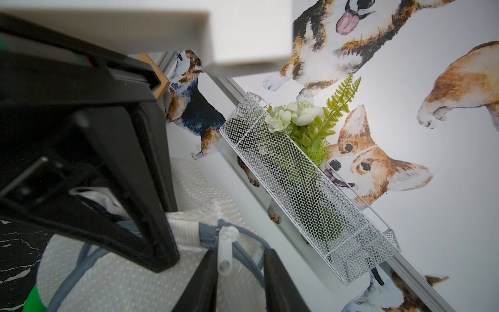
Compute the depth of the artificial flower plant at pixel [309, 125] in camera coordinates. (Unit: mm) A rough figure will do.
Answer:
It's about 306 mm away.
